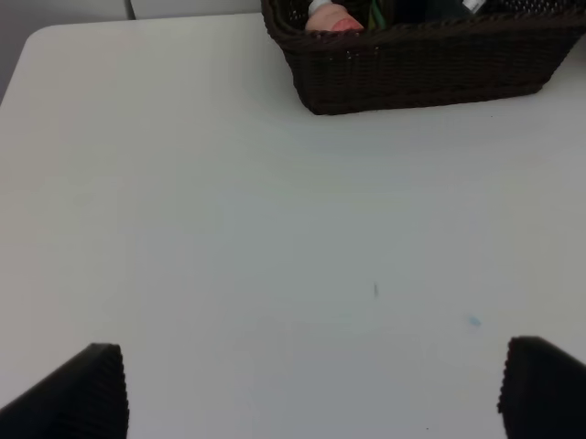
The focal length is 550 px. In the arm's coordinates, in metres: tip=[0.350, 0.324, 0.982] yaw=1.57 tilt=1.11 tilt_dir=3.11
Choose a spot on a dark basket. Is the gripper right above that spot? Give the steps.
Dark basket: pixel (413, 73)
Going straight down, the gripper lands: below the picture
Gap right in the picture ≈ 0.105 m
Gap up in the picture ≈ 0.344 m
Picture right, in the arm's axes = (cos(yaw), sin(yaw)) = (cos(1.57), sin(1.57)) = (0.001, 1.000)
Picture up, in the arm's axes = (-sin(yaw), cos(yaw)) = (-1.000, 0.001)
Move = gap right * picture right + gap up * picture up = 0.105 * (0.001, 1.000) + 0.344 * (-1.000, 0.001) = (-0.344, 0.105) m
Target = tip + move = (0.350, 0.324) + (-0.344, 0.105) = (0.006, 0.429) m
Distance to move = sqrt((-0.344)^2 + 0.105^2) = 0.360 m
Lined up (within 0.02 m)? 0.360 >= 0.02, so no
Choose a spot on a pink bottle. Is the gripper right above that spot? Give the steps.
Pink bottle: pixel (330, 16)
Going straight down, the gripper lands: below the picture
Gap right in the picture ≈ 0.035 m
Gap up in the picture ≈ 0.399 m
Picture right, in the arm's axes = (cos(yaw), sin(yaw)) = (cos(1.57), sin(1.57)) = (0.001, 1.000)
Picture up, in the arm's axes = (-sin(yaw), cos(yaw)) = (-1.000, 0.001)
Move = gap right * picture right + gap up * picture up = 0.035 * (0.001, 1.000) + 0.399 * (-1.000, 0.001) = (-0.399, 0.035) m
Target = tip + move = (0.350, 0.324) + (-0.399, 0.035) = (-0.049, 0.359) m
Distance to move = sqrt((-0.399)^2 + 0.035^2) = 0.401 m
Lined up (within 0.02 m)? 0.401 >= 0.02, so no
